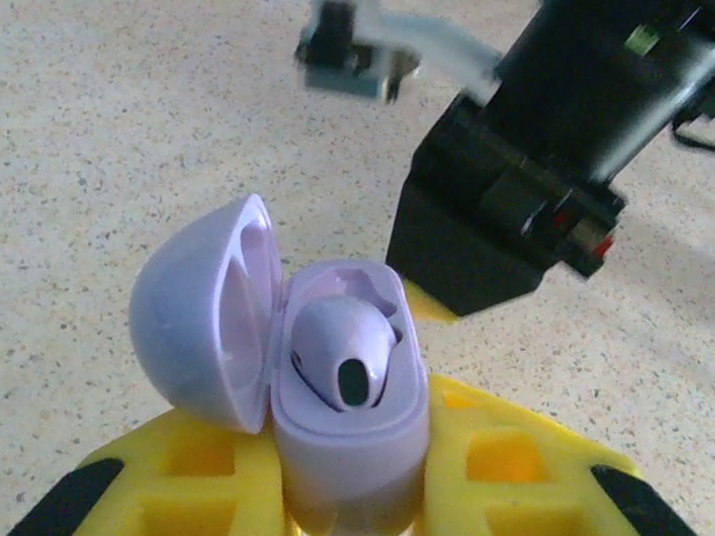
Which horizontal direction must the charging case at x=214, y=310 itself travel to be centred in the picture?
right
Moving the earbud toward the charging case at x=214, y=310: is that a move to the left or to the right in this view?
left
Is the earbud less wide than 0.03 meters? Return a boolean.
True
